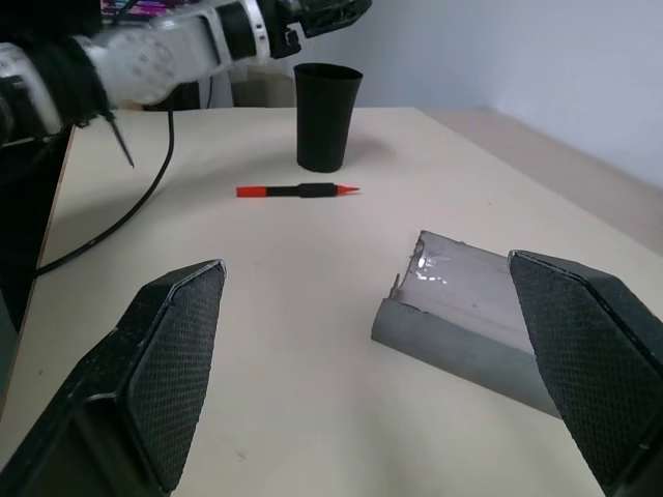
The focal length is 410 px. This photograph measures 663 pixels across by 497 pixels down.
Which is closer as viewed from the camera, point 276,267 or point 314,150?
point 276,267

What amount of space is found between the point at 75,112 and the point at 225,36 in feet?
0.45

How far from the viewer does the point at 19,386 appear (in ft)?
0.81

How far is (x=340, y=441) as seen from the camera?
23.6 centimetres

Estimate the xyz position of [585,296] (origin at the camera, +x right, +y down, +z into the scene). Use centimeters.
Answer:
(4.7, 0.9, 7.3)

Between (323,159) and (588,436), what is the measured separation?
1.535ft

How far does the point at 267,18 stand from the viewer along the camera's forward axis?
360 mm

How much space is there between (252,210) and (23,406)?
0.26 meters

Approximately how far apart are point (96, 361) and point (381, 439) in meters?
0.21

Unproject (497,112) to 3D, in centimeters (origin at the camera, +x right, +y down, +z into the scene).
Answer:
(34.5, -27.2, 80.7)

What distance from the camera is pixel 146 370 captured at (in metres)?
0.06

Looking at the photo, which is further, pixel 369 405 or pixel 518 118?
pixel 518 118

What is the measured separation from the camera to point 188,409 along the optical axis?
75 mm

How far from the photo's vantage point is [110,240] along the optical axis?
0.37m

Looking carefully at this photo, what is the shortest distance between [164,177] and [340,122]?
216 mm

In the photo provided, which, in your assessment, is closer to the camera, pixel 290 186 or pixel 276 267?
pixel 276 267

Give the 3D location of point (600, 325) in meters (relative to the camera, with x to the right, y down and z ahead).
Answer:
(0.047, 0.013, 0.068)

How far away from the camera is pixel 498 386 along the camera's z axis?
269 mm

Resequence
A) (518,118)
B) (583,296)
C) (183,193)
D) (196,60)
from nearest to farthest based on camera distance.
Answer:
(583,296)
(196,60)
(183,193)
(518,118)

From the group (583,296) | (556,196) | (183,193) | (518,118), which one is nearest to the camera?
(583,296)

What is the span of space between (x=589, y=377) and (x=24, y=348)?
12.71 inches

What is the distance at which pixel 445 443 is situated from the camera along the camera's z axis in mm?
240

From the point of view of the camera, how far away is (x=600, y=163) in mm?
650
